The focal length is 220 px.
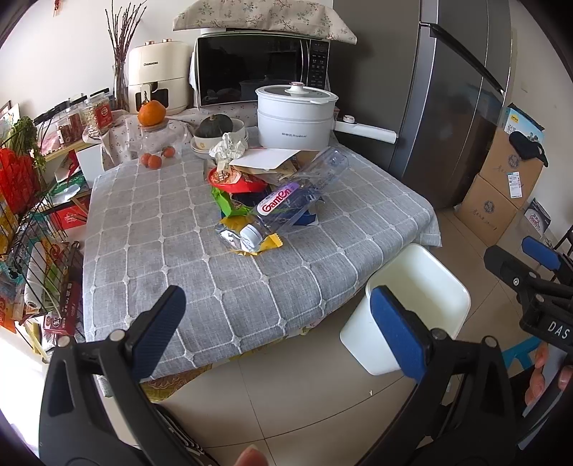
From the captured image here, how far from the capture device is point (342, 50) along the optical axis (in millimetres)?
715

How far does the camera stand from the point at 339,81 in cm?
82.1

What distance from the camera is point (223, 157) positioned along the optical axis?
397 mm

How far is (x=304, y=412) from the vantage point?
0.39m

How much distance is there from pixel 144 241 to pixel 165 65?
606 millimetres

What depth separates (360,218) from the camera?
1.389ft

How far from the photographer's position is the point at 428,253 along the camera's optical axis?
0.42m

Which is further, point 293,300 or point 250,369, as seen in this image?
point 250,369

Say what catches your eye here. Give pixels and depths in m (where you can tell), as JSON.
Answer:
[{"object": "empty white bin", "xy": [431, 293], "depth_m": 0.430}, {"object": "squash", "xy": [215, 127], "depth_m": 0.532}, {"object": "fridge", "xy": [447, 90]}, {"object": "yellow wrapper", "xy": [251, 244], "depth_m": 0.307}, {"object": "grey checked cloth", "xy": [179, 251], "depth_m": 0.335}, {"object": "wire rack", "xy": [32, 215]}]

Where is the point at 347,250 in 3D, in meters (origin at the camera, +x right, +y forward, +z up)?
(0.120, 0.361, -0.041)

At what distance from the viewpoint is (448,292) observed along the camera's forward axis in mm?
387

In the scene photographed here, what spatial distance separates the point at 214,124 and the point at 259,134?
13.6 cm

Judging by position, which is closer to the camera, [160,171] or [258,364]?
[258,364]

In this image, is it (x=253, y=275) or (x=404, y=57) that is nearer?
(x=253, y=275)

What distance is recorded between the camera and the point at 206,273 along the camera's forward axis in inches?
12.18

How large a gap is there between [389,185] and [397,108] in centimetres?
31.5

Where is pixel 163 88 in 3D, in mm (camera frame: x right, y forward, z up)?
(-386, 567, 468)

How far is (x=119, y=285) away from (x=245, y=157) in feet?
1.02
